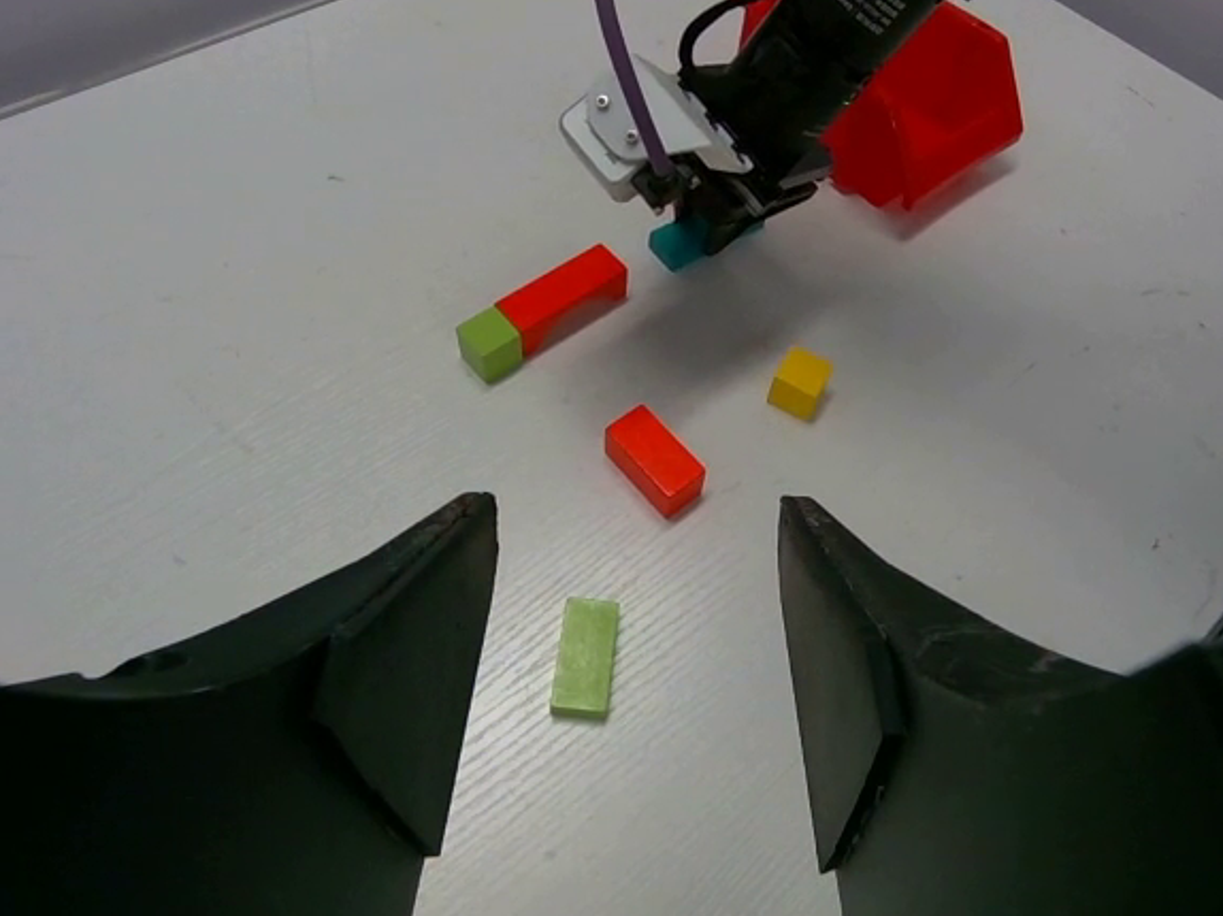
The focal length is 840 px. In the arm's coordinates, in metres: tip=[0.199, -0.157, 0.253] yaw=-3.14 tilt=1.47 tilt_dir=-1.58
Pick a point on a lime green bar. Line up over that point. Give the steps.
Lime green bar: pixel (582, 682)
Spot straight below the gripper: (589, 779)
Offset right in the image ≈ -0.006 m
Offset up in the image ≈ 0.037 m
Image right, in the arm's axes = (cos(yaw), sin(yaw)) = (cos(-3.14), sin(-3.14)) = (-1.000, -0.002)
Image up, in the arm's axes = (-sin(yaw), cos(yaw)) = (0.002, -1.000)
Move = offset right × image right + offset up × image up = -0.006 × (-1.000, -0.002) + 0.037 × (0.002, -1.000) = (0.006, -0.037) m
New position = tip + move = (0.199, -0.157) + (0.006, -0.037) = (0.205, -0.194) m
Length of the move = √(0.006² + (-0.037)²) = 0.037 m
Lined up before the move (within 0.02 m)? 0.037 ≥ 0.02, so no
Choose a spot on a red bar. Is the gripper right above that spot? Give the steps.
Red bar: pixel (591, 277)
Spot straight below the gripper: (589, 779)
Offset right in the image ≈ -0.015 m
Offset up in the image ≈ 0.256 m
Image right, in the arm's axes = (cos(yaw), sin(yaw)) = (cos(-3.14), sin(-3.14)) = (-1.000, -0.002)
Image up, in the arm's axes = (-sin(yaw), cos(yaw)) = (0.002, -1.000)
Move = offset right × image right + offset up × image up = -0.015 × (-1.000, -0.002) + 0.256 × (0.002, -1.000) = (0.016, -0.256) m
New position = tip + move = (0.199, -0.157) + (0.016, -0.256) = (0.215, -0.413) m
Length of the move = √(0.016² + (-0.256)²) = 0.256 m
Lined up (within 0.02 m)? 0.256 ≥ 0.02, so no
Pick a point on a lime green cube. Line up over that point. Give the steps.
Lime green cube: pixel (488, 337)
Spot straight below the gripper: (589, 779)
Offset right in the image ≈ -0.066 m
Offset up in the image ≈ 0.210 m
Image right, in the arm's axes = (cos(yaw), sin(yaw)) = (cos(-3.14), sin(-3.14)) = (-1.000, -0.002)
Image up, in the arm's axes = (-sin(yaw), cos(yaw)) = (0.002, -1.000)
Move = offset right × image right + offset up × image up = -0.066 × (-1.000, -0.002) + 0.210 × (0.002, -1.000) = (0.066, -0.210) m
New position = tip + move = (0.199, -0.157) + (0.066, -0.210) = (0.265, -0.367) m
Length of the move = √(0.066² + (-0.210)²) = 0.220 m
Lined up before the move (within 0.02 m)? 0.220 ≥ 0.02, so no
